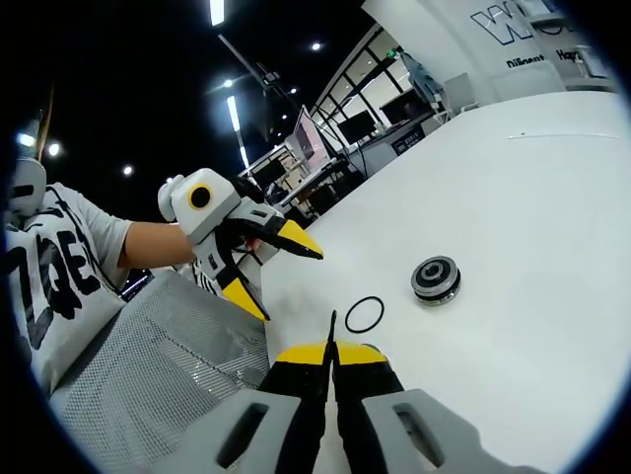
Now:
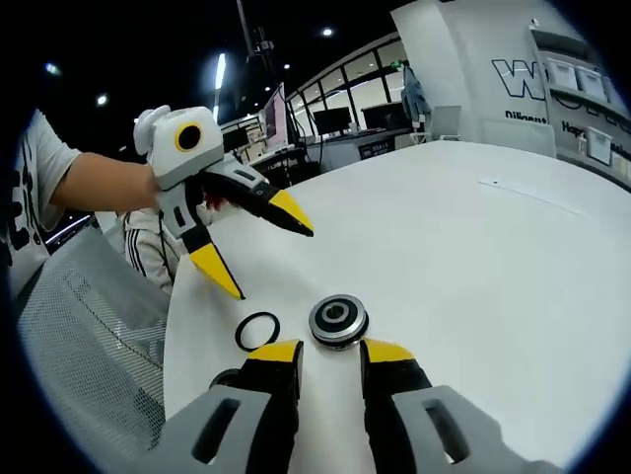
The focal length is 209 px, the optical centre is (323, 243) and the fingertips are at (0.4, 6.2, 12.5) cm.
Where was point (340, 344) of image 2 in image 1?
[439, 297]
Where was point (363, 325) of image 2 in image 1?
[456, 278]
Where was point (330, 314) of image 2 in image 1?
[428, 273]
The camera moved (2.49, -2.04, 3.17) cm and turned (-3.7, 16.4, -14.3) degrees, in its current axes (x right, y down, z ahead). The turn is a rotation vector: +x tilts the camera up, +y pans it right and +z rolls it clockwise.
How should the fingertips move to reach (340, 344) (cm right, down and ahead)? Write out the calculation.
Same point in image 1: (439, 297)
Lens distortion: large, but it has little effect on this depth
Corrected for the turn = (439, 297) rotated by (3.7, -16.4, 14.3) degrees = (356, 295)
Parallax in y = 295 - 344 = -49 px
Pixels from centre = 295 - 243 = 52 px
Depth = (focal length × move down - pixels from centre × move ahead) / parallax = (209 × (-2.04) - 52 × 3.17) / (-49) = (-426.36 - 164.84) / (-49) = -591.2 / (-49) = 12.1 cm
Right of the camera ≈ 1.0 cm
Down from the camera ≈ 6.4 cm
Offset = (right, down, depth) - fingertips = (1.0, 6.4, 12.1) - (0.4, 6.2, 12.5) = (0.6, 0.2, -0.4) cm
Between the fingers? yes
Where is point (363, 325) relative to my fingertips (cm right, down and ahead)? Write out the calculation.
Same point in image 1: (456, 278)
Lens distortion: too large to triangulate
Depth by eye ≈ 13.6 cm
Right of the camera ≈ 2.7 cm
Down from the camera ≈ 5.7 cm
Offset = (right, down, depth) - fingertips = (2.7, 5.7, 13.6) - (0.4, 6.2, 12.5) = (2.3, -0.5, 1.1) cm
Between the fingers? maybe
